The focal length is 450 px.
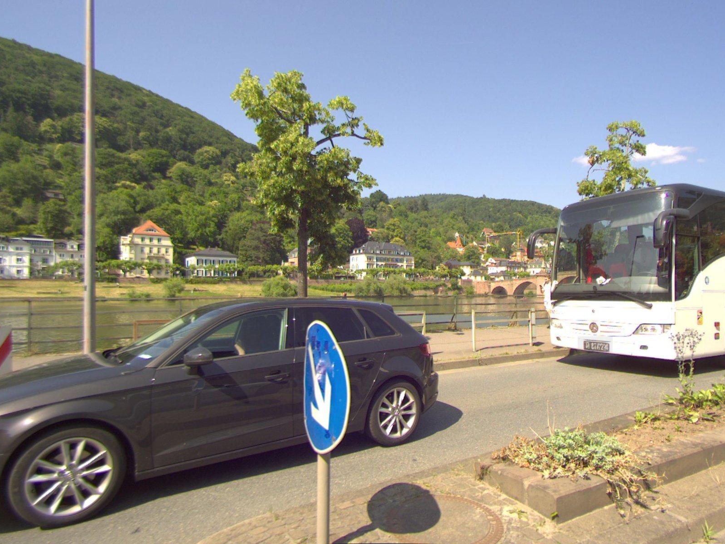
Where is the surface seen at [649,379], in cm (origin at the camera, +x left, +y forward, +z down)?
(-482, 726, 173)

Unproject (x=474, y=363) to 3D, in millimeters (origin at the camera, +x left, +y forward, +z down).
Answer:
(-2301, 9050, 1813)

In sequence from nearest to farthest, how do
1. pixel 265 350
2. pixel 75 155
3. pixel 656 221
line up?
pixel 265 350 < pixel 75 155 < pixel 656 221

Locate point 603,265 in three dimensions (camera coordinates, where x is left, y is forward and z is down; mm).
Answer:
(-5318, 9620, -141)

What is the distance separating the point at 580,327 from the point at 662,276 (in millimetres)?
1727

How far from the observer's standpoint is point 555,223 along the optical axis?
970 cm

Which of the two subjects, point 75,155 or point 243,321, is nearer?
point 243,321

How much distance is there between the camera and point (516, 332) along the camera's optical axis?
13187 mm

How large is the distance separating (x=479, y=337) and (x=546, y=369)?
12.2ft

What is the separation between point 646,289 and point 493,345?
3997 mm

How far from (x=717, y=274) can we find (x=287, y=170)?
8544mm

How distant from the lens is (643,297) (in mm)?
7463

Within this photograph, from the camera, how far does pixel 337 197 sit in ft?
37.4

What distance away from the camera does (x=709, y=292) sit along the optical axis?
26.2ft

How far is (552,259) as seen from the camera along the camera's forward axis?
9565mm

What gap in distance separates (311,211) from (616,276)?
7.26 meters

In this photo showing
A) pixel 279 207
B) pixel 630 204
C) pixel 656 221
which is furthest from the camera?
pixel 279 207

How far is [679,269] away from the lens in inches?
318

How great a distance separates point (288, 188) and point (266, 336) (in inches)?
311

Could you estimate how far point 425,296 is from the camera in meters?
13.5

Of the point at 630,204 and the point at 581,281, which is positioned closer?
the point at 630,204

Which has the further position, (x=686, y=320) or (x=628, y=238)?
(x=628, y=238)

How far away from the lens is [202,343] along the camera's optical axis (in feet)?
11.7
